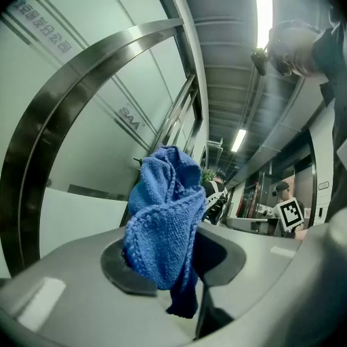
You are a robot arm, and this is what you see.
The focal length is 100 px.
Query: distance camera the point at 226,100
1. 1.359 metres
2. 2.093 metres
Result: 2
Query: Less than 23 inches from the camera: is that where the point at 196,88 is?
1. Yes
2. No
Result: 2
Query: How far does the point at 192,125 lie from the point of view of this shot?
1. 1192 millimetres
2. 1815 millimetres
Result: 2
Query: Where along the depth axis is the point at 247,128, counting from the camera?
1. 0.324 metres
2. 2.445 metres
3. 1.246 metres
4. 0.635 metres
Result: 2
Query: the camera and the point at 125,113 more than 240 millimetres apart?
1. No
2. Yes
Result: 2
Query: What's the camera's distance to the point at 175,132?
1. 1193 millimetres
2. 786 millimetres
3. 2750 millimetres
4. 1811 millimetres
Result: 1
